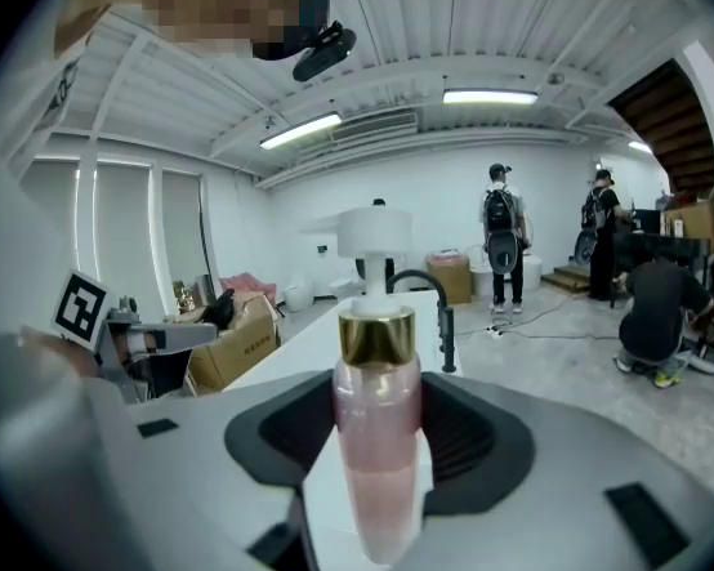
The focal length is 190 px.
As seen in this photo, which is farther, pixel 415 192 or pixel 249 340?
pixel 415 192

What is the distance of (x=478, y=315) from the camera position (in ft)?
6.579

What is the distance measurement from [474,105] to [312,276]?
4.232 m

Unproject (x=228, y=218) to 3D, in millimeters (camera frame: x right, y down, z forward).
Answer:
(-2254, -1124, 2999)

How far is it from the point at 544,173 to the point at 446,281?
2.876 metres

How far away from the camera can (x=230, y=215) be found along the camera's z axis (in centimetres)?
302.0

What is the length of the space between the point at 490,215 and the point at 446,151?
1.909 metres

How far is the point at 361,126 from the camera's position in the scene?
7.509ft

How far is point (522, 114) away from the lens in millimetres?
1770

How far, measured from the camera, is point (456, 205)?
289.9 centimetres

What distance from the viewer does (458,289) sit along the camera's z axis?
243.6 cm

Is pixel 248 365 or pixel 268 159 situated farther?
pixel 268 159

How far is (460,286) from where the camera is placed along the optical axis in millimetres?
2418

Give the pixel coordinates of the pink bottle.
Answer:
(379, 447)

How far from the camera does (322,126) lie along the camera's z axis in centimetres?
203.4

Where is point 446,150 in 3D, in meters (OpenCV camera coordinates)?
(1.512, -2.362, 2.699)

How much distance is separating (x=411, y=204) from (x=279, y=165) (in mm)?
2797

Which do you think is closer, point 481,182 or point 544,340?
point 544,340
